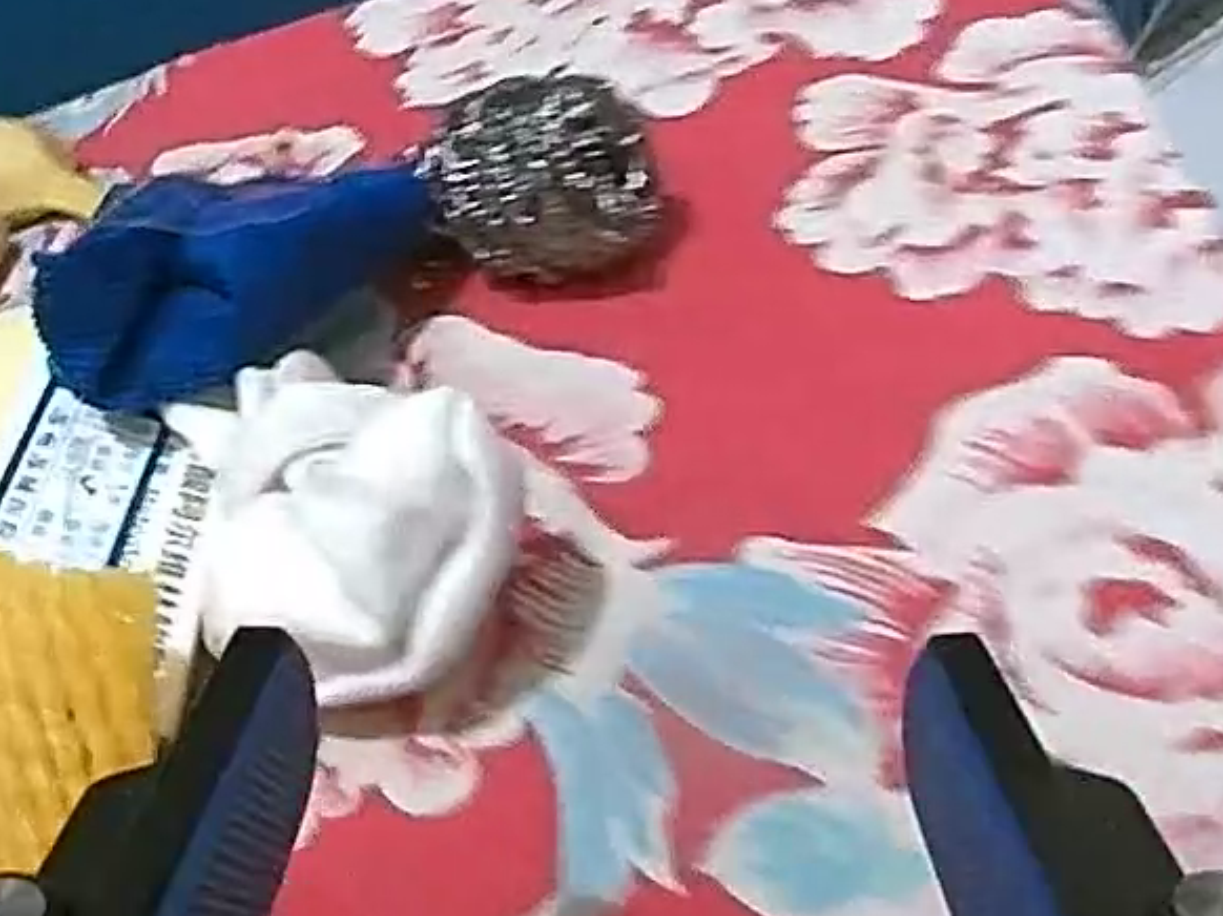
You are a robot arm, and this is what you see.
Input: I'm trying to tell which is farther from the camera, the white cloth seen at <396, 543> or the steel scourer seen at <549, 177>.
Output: The steel scourer.
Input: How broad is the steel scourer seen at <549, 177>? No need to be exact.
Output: About 2 inches.
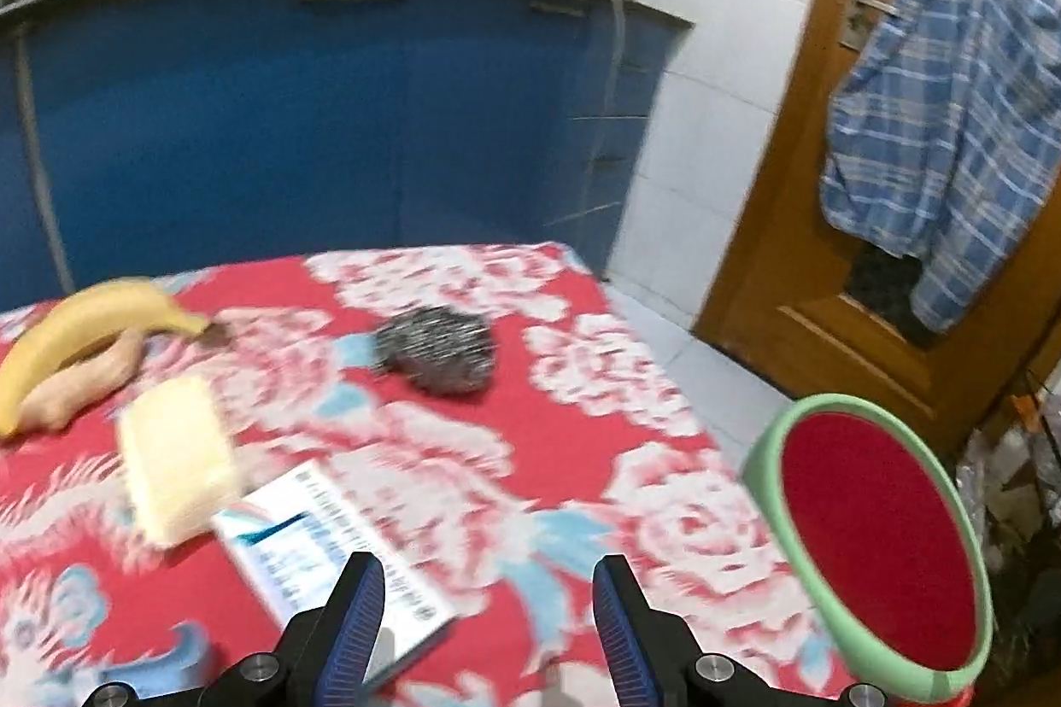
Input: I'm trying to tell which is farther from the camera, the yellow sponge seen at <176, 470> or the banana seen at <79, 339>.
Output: The banana.
